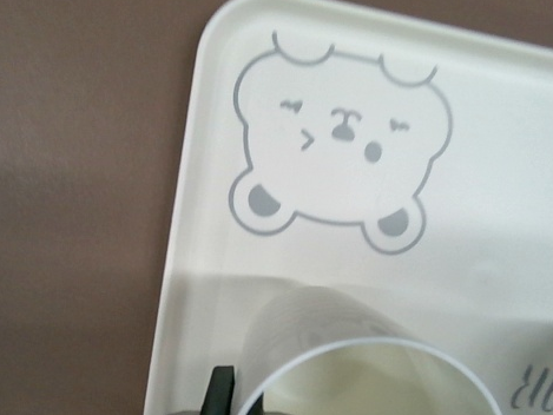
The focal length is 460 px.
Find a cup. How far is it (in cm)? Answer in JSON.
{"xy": [302, 353], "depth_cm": 12.2}
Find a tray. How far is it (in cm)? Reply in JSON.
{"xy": [435, 172], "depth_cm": 21.6}
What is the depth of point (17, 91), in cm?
19.4
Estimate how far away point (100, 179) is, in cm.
20.0
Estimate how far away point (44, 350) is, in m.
0.203
